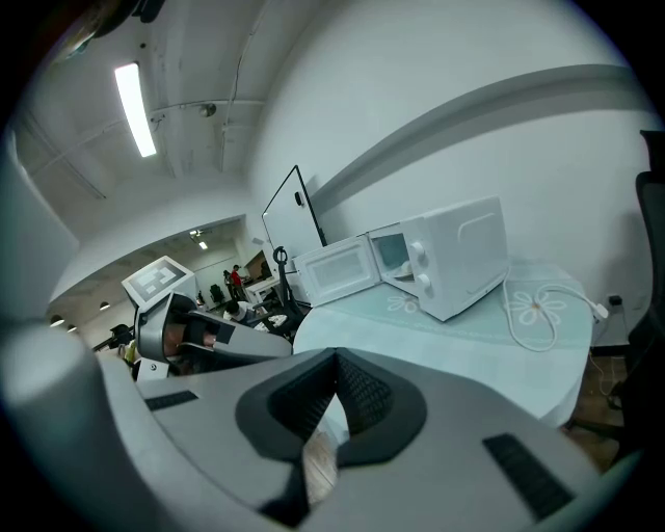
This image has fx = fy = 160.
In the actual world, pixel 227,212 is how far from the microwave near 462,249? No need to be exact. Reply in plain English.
Pixel 227,212 and the microwave near 462,249 are 3.3 m apart.
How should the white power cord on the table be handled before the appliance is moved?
Gather the loose cord and keep it clear so that it doesn't snag or get pulled.
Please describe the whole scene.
A wide, fisheye view shows a room with white walls and a round-edged table under a pale, flower-patterned cover. A white microwave stands on the table with its door open and its cord lying beside it. Grey and black gripper parts fill the foreground, and more equipment and people can be seen in the background.
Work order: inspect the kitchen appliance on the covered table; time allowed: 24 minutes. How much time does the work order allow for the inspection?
24 minutes
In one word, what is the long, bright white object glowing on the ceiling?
Light
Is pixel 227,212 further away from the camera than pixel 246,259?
Nope
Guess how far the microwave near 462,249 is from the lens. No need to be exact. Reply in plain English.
Relative to the camera, the microwave near 462,249 sits at a depth of 0.3 m.
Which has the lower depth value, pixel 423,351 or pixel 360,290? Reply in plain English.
Weighing pixel 423,351 against pixel 360,290 for camera distance, the nearer is pixel 423,351.
